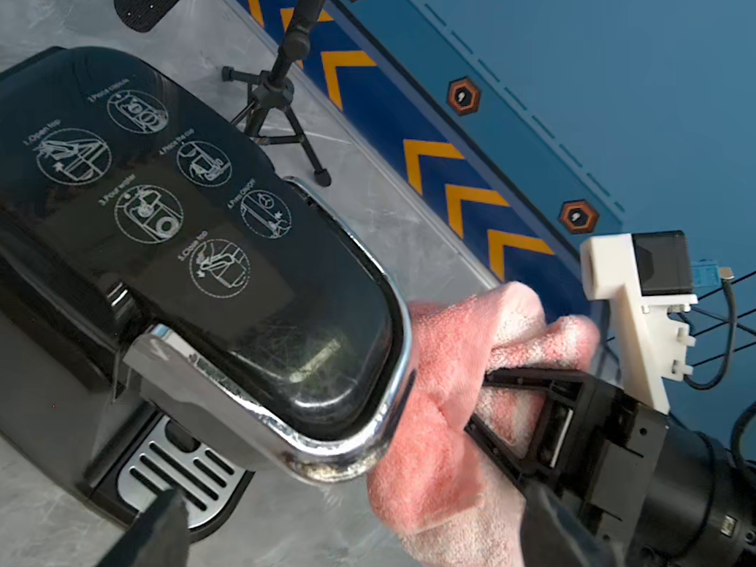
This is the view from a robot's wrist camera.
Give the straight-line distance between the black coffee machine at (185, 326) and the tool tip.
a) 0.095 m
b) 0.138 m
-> a) 0.095 m
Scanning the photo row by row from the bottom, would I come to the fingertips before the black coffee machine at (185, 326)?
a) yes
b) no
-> a) yes
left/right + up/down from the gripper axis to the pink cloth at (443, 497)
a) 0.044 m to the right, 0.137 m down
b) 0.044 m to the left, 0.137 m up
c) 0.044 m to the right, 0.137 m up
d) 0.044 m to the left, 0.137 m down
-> a) 0.044 m to the right, 0.137 m down
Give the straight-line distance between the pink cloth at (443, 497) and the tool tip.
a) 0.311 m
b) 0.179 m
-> b) 0.179 m
